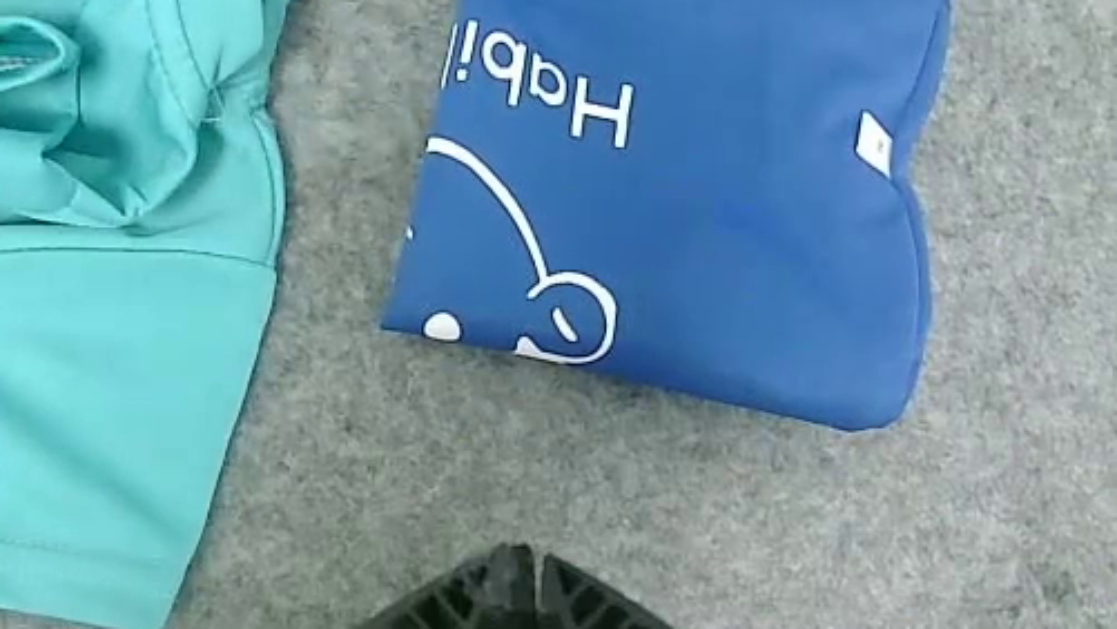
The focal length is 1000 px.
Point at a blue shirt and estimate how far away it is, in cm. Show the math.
Pixel: (690, 166)
Edge pixels: (442, 75), (909, 174)
Apparent span = sqrt((909 - 442)^2 + (174 - 75)^2) = 477 px
Real span ≈ 14.3 cm
Distance = focal length * real span / apparent span = 1000 * 14.3 / 477 = 30.0 cm
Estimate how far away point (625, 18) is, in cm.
29.8
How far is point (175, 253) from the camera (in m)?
0.269
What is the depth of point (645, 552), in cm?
29.9
